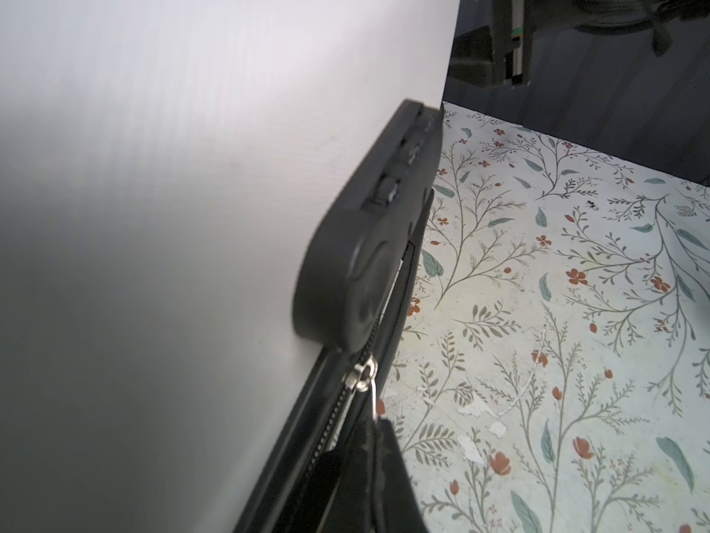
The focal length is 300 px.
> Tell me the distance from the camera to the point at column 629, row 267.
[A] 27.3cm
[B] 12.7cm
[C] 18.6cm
[A]
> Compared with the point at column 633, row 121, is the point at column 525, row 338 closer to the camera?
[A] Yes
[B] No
[A]
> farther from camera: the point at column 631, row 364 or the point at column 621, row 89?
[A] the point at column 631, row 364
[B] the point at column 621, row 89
[B]
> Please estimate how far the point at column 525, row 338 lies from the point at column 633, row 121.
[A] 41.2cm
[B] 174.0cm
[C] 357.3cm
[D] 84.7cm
[A]
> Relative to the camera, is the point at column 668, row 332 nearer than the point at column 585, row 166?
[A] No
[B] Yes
[B]
